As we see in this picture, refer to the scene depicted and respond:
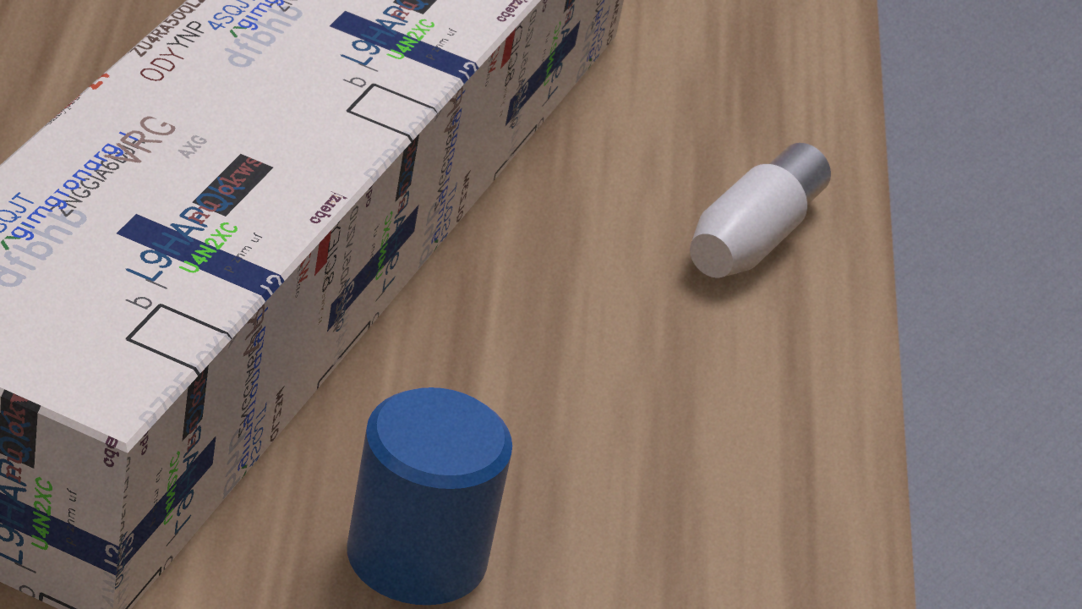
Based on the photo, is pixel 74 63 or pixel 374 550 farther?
pixel 74 63

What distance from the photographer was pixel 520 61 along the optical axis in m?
0.485

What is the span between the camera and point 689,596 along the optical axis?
426 millimetres

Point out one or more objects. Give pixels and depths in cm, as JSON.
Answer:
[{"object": "plug", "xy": [758, 211], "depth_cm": 48.5}]

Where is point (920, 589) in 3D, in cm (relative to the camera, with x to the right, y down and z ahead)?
(25.5, 19.2, 182.5)

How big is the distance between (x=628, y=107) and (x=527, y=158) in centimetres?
2.9

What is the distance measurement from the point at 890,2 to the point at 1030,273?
37.4 centimetres

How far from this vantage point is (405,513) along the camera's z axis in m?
0.402

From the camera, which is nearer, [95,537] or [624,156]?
[95,537]

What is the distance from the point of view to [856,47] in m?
0.557

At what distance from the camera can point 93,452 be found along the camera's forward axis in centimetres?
37.9

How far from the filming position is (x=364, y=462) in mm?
405

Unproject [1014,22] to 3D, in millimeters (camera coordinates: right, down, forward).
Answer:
(420, -250, 2407)

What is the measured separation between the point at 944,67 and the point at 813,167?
186.1cm

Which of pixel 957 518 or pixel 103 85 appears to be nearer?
pixel 103 85

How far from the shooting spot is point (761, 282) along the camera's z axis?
0.491 meters

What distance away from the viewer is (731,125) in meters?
0.528

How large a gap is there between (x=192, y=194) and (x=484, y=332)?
67 mm
